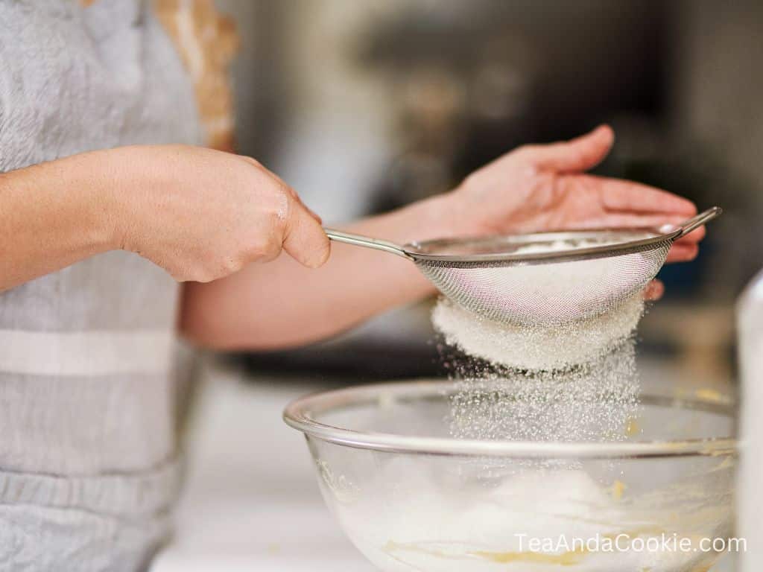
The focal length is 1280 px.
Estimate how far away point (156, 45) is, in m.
0.954
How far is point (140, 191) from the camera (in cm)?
70.6
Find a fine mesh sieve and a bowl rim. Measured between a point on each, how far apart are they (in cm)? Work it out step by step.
Fine mesh sieve: pixel (539, 267), depth ≈ 76.6 cm
Bowl rim: pixel (497, 449), depth ≈ 65.8 cm
Offset in the image plane ≈ 10.1 cm
Depth offset = 76.6 - 65.8 = 10.8 cm
Straight-line distance = √(offset in the image plane² + depth offset²) = √(10.1² + 10.8²) = 14.8 cm
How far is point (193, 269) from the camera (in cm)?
73.8
